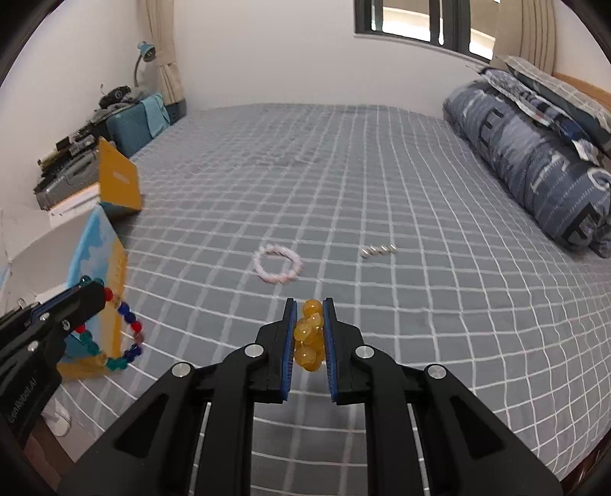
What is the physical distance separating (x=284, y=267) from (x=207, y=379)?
26.1 centimetres

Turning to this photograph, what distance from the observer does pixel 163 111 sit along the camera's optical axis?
3.058ft

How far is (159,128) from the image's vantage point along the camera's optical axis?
95.3cm

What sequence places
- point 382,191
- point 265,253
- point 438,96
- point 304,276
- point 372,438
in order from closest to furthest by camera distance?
point 372,438
point 304,276
point 265,253
point 382,191
point 438,96

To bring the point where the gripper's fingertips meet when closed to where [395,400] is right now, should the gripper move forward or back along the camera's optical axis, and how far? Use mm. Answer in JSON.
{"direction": "back", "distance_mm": 76}

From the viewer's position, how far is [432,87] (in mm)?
824

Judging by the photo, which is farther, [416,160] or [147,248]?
[416,160]

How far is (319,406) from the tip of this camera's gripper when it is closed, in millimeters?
132

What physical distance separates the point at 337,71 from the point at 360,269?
1.029 m

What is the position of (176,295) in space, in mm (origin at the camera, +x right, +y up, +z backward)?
(-188, -65, -284)

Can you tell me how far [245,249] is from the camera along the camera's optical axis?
0.355 metres

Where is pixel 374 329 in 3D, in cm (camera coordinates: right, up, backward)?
(7.2, -9.3, -25.3)

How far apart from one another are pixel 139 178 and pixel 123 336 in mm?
610

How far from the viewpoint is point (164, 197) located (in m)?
0.503

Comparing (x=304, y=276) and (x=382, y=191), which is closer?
(x=304, y=276)

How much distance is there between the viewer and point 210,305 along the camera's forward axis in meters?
0.277

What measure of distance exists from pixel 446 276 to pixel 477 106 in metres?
0.786

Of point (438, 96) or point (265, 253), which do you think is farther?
point (438, 96)

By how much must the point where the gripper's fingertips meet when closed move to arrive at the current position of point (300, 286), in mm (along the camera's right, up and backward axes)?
(-16, -12, -171)

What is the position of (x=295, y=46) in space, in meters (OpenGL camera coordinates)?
(-0.078, 0.961, -0.807)

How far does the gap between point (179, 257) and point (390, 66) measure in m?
1.138

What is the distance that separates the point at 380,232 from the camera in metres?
0.383

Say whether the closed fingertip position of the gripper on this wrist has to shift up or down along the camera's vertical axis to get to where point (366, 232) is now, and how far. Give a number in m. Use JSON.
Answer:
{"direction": "up", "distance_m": 0.064}

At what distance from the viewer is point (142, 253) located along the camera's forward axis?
345 mm

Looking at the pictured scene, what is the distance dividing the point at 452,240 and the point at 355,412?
327 mm

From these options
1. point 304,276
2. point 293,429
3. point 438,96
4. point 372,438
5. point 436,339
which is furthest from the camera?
point 438,96

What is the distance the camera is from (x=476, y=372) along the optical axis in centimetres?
19.8
